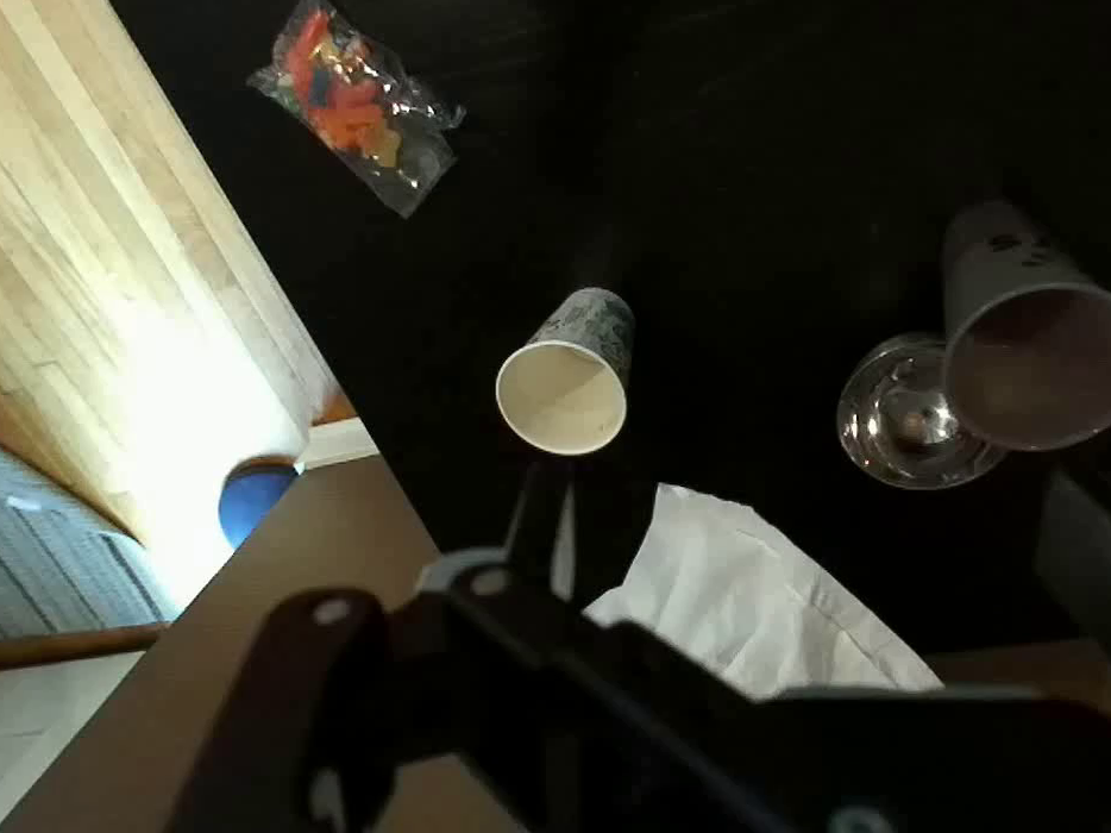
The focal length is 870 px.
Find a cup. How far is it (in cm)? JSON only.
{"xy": [560, 382], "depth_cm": 65.2}
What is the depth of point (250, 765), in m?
0.083
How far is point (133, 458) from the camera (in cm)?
188.5
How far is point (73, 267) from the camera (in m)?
1.641
